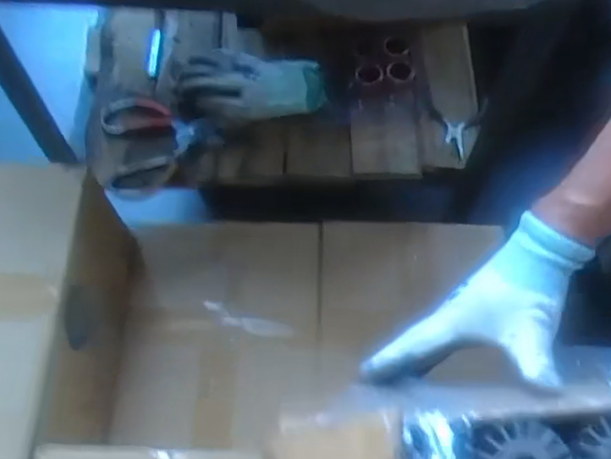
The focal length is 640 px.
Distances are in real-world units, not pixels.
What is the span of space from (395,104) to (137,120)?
353 mm

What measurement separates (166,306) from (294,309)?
0.147 meters

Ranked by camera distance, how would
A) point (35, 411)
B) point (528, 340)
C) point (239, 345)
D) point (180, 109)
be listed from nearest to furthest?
point (528, 340), point (35, 411), point (239, 345), point (180, 109)

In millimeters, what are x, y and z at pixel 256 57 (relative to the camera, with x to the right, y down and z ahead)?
(-67, -237, 880)

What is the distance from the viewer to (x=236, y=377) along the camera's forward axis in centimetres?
68.7

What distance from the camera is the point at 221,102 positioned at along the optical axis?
839 millimetres

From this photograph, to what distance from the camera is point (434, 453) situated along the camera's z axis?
0.357 meters

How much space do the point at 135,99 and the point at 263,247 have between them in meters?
0.298

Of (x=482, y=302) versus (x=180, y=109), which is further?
(x=180, y=109)

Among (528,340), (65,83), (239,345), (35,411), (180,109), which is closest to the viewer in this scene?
(528,340)

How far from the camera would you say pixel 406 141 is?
0.862 metres

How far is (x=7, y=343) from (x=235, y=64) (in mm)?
473

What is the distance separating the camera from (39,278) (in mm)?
571

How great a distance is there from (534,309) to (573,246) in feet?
0.164

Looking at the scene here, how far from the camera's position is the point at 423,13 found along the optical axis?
52.9 cm

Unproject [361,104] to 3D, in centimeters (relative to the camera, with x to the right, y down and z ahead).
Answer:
(7.7, -17.0, 86.9)

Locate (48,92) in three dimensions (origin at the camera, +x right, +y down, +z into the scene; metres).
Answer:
(-0.486, -0.259, 1.209)

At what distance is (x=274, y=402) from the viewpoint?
2.203ft

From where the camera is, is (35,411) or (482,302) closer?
(482,302)

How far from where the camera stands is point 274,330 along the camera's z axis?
0.726 meters

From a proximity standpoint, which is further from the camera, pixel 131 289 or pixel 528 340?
pixel 131 289

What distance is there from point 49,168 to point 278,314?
11.52 inches

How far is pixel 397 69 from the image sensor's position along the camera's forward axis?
2.861ft
